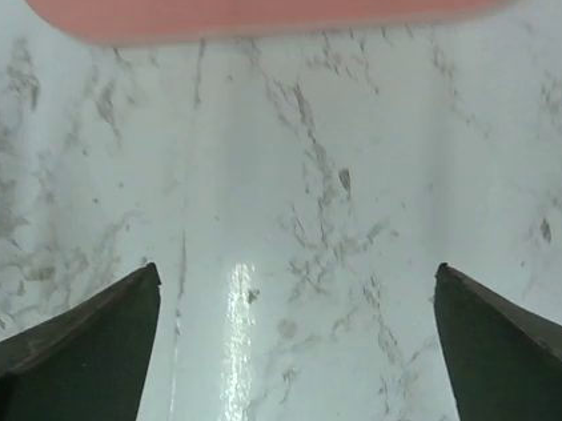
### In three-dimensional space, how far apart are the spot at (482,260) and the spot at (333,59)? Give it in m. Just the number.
0.165

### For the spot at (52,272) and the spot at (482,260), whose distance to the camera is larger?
spot at (52,272)

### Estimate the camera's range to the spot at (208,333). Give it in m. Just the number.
0.362

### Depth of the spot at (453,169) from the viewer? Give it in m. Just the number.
0.329

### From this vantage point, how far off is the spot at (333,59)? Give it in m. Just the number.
0.352

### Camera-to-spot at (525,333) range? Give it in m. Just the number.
0.094

